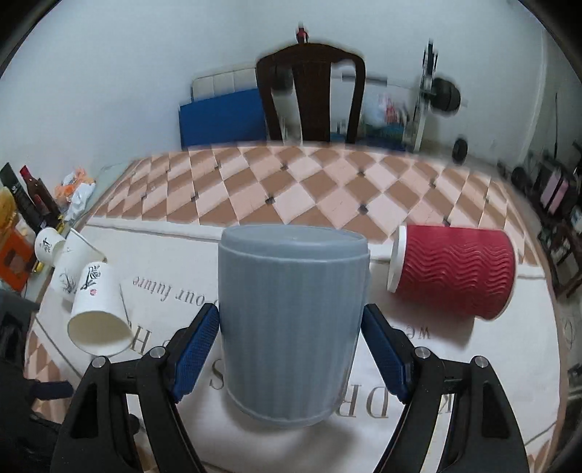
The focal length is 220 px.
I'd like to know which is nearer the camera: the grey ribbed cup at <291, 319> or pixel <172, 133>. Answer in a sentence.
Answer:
Between the grey ribbed cup at <291, 319> and pixel <172, 133>, the one closer to the camera is the grey ribbed cup at <291, 319>.
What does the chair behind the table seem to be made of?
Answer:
The chair seems to be made of dark wood.
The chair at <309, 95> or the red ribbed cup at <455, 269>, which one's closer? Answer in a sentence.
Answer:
Of the red ribbed cup at <455, 269> and the chair at <309, 95>, the camera is closer to the red ribbed cup.
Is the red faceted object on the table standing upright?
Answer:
No, it's on its side.
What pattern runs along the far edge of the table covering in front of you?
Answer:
It has a pattern of brown and cream diamonds.
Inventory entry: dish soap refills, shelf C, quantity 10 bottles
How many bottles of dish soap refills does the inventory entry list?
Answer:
The entry lists 10 bottles.
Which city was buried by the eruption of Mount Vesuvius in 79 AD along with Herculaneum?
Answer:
Pompeii was buried by that eruption.
